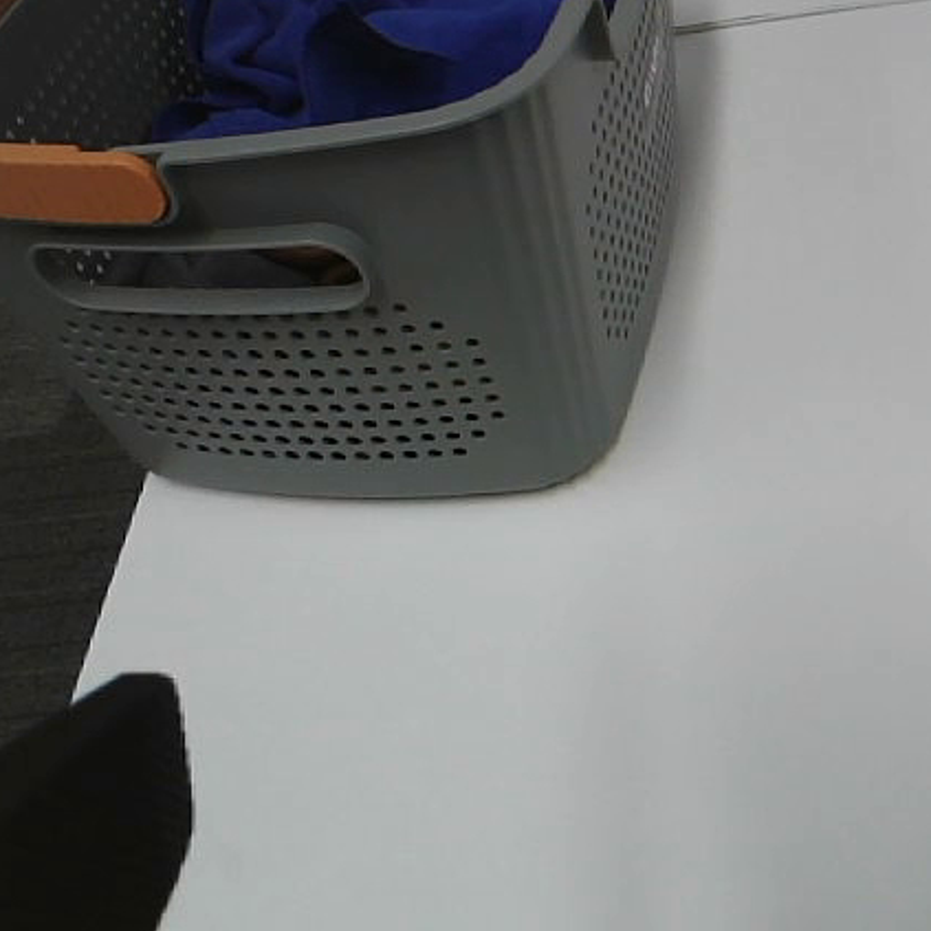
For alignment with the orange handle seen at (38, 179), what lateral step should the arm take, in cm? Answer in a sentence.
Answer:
The off-center distance of the orange handle seen at (38, 179) from the gripper centerline is 16.9 cm left.
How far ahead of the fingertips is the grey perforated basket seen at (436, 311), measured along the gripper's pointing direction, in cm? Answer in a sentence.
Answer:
The fingertips would draw level with the grey perforated basket seen at (436, 311) after a forward move of 27.3 cm.
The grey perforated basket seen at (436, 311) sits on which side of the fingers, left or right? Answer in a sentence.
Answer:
In the photo, the grey perforated basket seen at (436, 311) is found to the left of the gripper.
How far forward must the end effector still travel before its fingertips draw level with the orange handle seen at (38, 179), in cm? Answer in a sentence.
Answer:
Only counting the approach direction, the orange handle seen at (38, 179) is forward of the fingertip plane by 24.3 cm.
